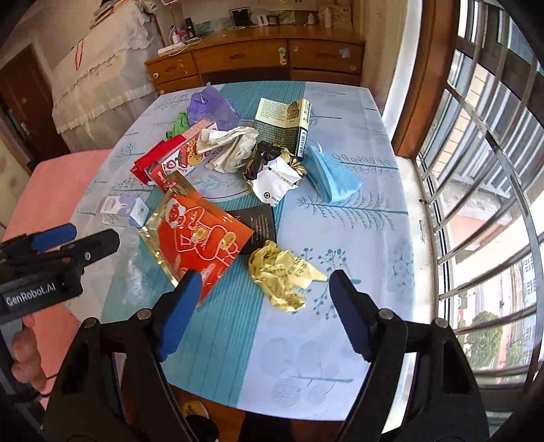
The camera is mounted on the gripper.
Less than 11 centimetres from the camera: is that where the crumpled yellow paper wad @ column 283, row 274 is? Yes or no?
No.
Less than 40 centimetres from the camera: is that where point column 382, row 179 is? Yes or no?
Yes.
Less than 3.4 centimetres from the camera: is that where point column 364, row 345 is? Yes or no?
No.
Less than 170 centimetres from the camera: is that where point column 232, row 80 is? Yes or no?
Yes.
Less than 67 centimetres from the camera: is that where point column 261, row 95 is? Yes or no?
Yes.
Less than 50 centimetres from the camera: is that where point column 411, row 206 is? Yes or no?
No.
